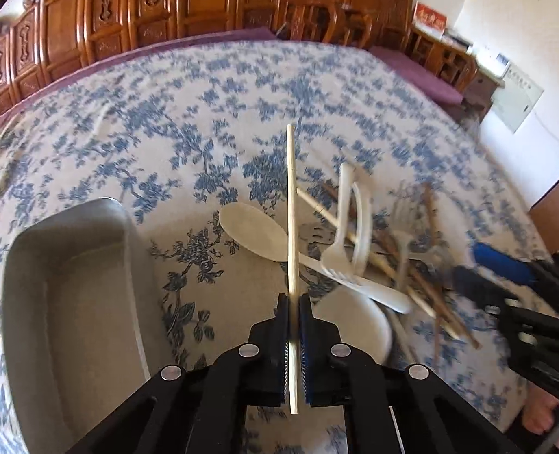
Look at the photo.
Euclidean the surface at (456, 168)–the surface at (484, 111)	1582 millimetres
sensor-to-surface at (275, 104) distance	306 millimetres
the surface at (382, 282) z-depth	184 millimetres
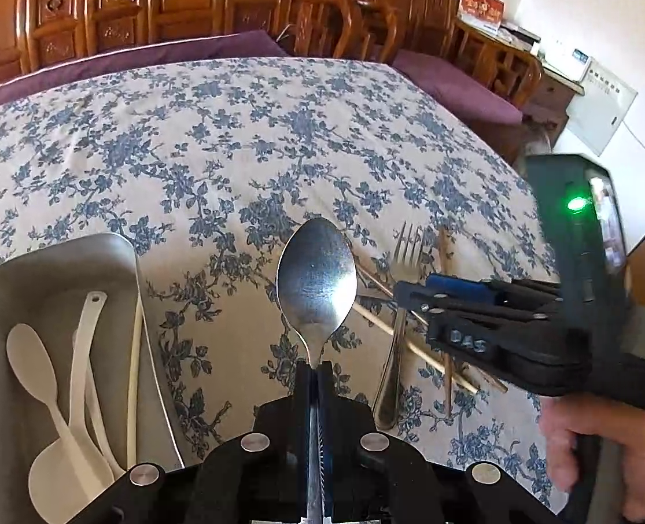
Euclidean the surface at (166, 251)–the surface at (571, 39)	2007 millimetres
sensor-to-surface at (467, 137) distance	550 millimetres
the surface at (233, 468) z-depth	67 millimetres
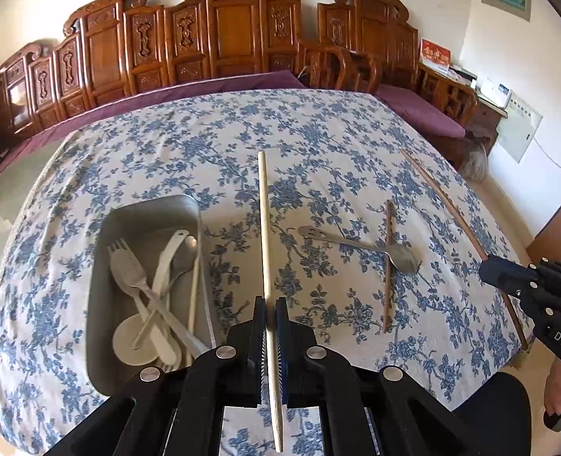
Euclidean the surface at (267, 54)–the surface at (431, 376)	1401 millimetres
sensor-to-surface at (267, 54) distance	1058 millimetres
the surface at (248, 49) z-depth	1022 millimetres
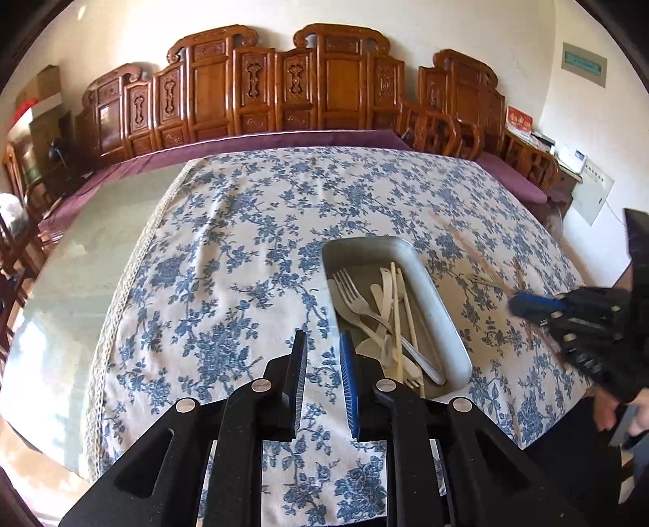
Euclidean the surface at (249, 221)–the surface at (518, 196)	1201 millimetres
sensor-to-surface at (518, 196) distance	885 millimetres
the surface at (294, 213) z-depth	432 millimetres
